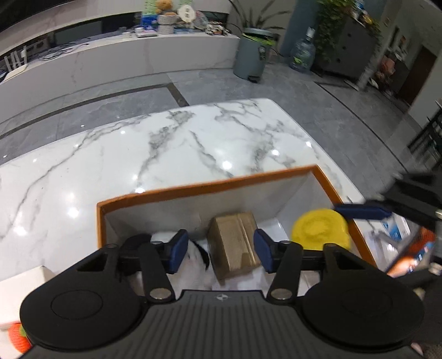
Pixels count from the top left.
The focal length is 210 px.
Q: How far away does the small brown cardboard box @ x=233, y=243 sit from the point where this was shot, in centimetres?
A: About 19.6 centimetres.
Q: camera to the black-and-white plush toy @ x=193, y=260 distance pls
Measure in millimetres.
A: About 172 millimetres from the camera.
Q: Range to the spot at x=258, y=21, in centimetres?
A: Its depth is about 136.2 centimetres.
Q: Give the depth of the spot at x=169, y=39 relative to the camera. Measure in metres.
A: The camera is 1.172 metres from the spot at x=169, y=39.
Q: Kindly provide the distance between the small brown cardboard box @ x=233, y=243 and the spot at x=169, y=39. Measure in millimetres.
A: Approximately 1516 millimetres.
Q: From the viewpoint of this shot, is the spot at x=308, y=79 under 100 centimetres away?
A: No.
